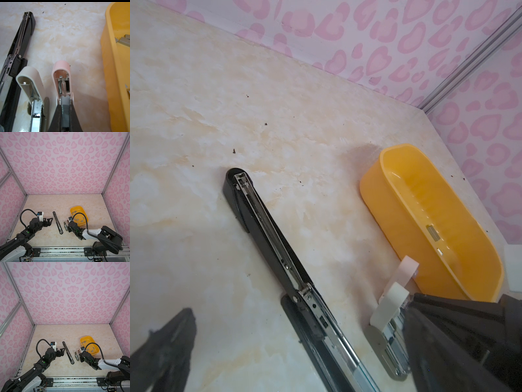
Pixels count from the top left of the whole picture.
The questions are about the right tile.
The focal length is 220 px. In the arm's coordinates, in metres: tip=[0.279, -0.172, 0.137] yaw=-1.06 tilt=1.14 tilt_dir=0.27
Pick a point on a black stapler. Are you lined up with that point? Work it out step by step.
Black stapler: at (263, 224)
Spot straight below the gripper: (224, 344)
Offset right in the image ~ 0.016 m
Offset up in the image ~ 0.098 m
Image right, in the arm's axes = (cos(yaw), sin(yaw)) = (cos(-1.06), sin(-1.06)) = (0.489, -0.872)
Image up, in the arm's axes = (-sin(yaw), cos(yaw)) = (0.872, 0.489)
Move = offset right * image right + offset up * image up = 0.016 * (0.489, -0.872) + 0.098 * (0.872, 0.489) = (0.093, 0.034) m
Target = tip + move = (0.279, -0.172) + (0.093, 0.034) = (0.372, -0.138) m
Length of the move = sqrt(0.093**2 + 0.034**2) = 0.099 m
Lined up (within 0.02 m)? 0.099 >= 0.02, so no
